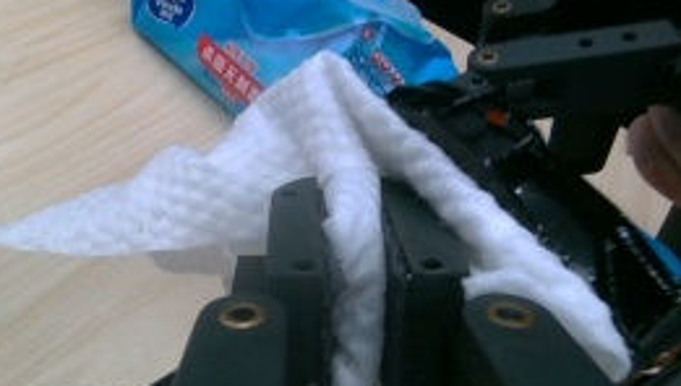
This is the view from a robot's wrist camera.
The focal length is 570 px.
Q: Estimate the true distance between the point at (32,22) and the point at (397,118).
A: 29.7 cm
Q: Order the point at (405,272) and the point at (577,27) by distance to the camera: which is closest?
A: the point at (405,272)
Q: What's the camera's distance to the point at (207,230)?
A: 11.2 cm
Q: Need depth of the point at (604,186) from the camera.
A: 39.3 cm
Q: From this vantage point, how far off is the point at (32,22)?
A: 31.4 cm
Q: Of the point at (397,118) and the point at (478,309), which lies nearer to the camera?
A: the point at (478,309)
